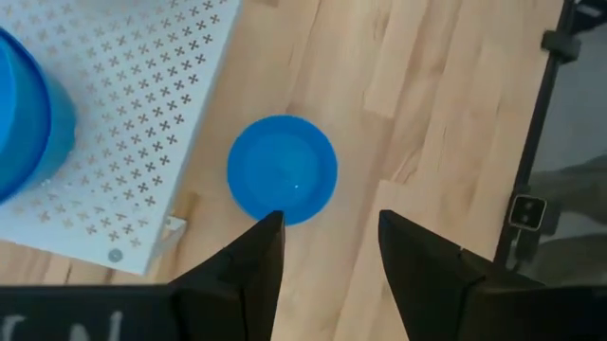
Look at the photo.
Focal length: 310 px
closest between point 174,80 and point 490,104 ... point 174,80
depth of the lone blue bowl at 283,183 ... 37.6 centimetres
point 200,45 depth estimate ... 23.0 centimetres
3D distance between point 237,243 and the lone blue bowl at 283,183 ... 29.8 centimetres
